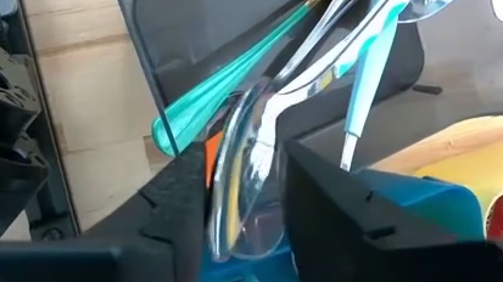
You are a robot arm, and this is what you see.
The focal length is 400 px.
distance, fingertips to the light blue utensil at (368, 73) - 101 mm.
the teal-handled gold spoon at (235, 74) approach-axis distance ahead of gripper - 84 mm.
